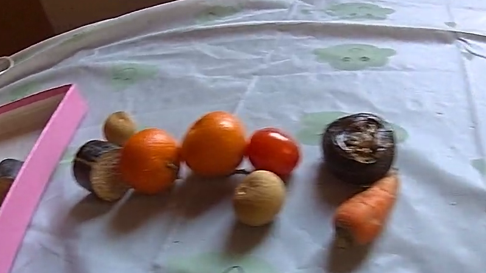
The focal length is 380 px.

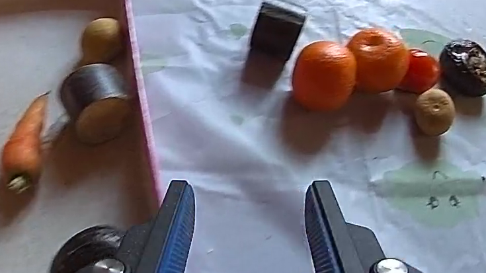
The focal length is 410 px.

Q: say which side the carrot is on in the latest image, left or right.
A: left
